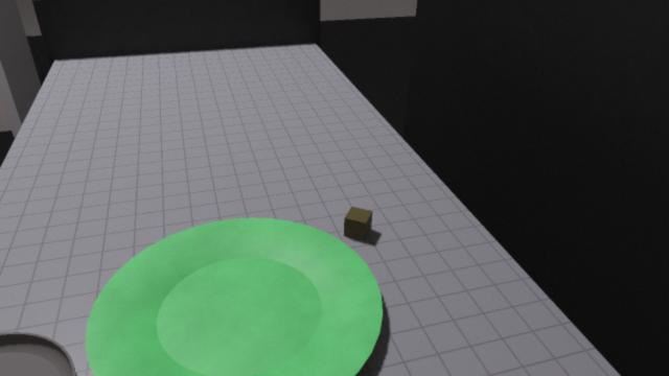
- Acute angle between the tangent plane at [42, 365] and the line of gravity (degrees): 89
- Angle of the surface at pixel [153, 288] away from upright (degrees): 72
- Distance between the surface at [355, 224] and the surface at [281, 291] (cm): 10.8
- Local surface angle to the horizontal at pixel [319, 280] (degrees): 18
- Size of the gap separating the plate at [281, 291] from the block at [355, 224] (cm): 2.3
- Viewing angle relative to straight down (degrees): 58
